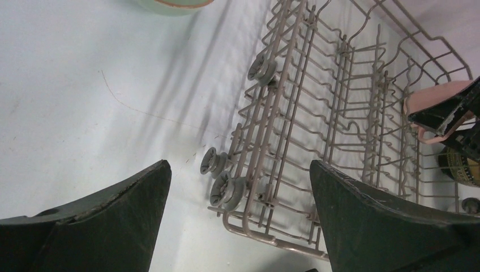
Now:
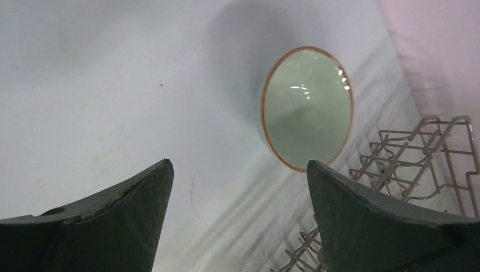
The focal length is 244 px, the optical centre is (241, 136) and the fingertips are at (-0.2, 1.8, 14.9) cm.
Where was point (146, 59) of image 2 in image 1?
out of view
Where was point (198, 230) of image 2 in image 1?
[135, 119]
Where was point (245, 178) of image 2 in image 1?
[161, 61]
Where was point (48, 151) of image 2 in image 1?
out of view
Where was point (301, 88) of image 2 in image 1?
out of view
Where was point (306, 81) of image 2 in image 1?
out of view
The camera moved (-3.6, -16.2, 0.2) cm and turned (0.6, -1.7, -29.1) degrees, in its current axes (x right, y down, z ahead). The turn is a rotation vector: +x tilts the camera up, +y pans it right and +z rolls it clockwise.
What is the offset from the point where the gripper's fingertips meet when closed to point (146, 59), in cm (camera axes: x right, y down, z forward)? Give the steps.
Match in image 1: out of view, so can't triangulate
Depth ~ 21.6 cm
Right of the camera = (x - centre x) * depth / focal length = (146 - 241) * 21.6 / 244 = -8.4 cm
Down from the camera = (y - centre y) * depth / focal length = (59 - 136) * 21.6 / 244 = -6.8 cm
Offset = (right, down, depth) - fingertips = (-8.4, -6.8, 21.6) - (-0.2, 1.8, 14.9) = (-8.2, -8.6, 6.7) cm
Would closing now pinch that exact spot? no
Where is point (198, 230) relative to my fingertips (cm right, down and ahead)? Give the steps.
Match in image 1: (135, 119)
Lens distortion: small
Corrected for the turn = (135, 119) rotated by (-0.6, 1.7, 29.1) degrees = (164, 75)
Parallax in y = 75 - 230 = -155 px
Pixels from centre = 75 - 136 = -61 px
Depth = (focal length * move down - pixels from centre * move ahead) / parallax = (244 * (-16.2) - (-61) * 0.2) / (-155) = (-3952.8 - (-12.2)) / (-155) = -3940.6 / (-155) = 25.4 cm
Right of the camera = (x - centre x) * depth / focal length = (198 - 241) * 25.4 / 244 = -4.5 cm
Down from the camera = (y - centre y) * depth / focal length = (230 - 136) * 25.4 / 244 = 9.8 cm
Offset = (right, down, depth) - fingertips = (-4.5, 9.8, 25.4) - (-0.2, 1.8, 14.9) = (-4.3, 8.0, 10.5) cm
Would closing now pinch that exact spot? no
